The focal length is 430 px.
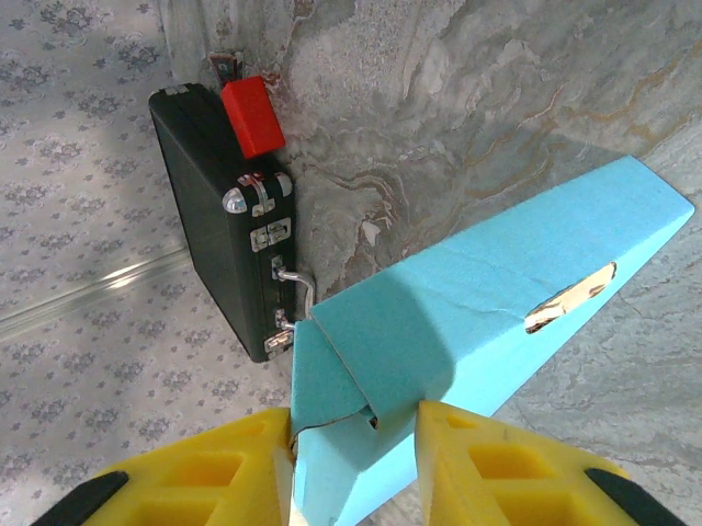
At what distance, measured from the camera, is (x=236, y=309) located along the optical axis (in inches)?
19.99

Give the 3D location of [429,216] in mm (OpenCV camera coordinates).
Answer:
(45, -28, 251)

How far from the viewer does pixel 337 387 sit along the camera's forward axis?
0.10 metres

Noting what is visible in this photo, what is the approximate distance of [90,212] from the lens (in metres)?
0.69

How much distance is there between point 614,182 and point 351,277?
9.88 inches

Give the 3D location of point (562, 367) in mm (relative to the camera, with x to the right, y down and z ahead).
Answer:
(105, 52, 214)

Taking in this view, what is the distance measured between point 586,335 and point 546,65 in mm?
118

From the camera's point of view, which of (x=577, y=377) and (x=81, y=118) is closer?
(x=577, y=377)

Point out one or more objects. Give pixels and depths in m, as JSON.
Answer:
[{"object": "box", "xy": [494, 285], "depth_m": 0.114}, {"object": "case", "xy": [214, 208], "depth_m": 0.388}]

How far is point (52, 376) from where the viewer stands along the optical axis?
0.74 meters

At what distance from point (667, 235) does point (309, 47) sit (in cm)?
23.4

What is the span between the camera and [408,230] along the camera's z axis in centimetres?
27.4

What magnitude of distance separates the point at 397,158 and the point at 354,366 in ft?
0.59

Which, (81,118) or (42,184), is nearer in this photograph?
(81,118)

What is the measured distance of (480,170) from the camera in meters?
0.20

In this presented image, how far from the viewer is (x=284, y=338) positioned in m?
0.55

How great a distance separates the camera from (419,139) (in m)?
0.23

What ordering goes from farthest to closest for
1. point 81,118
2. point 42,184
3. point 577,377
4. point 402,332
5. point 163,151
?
point 42,184
point 81,118
point 163,151
point 577,377
point 402,332
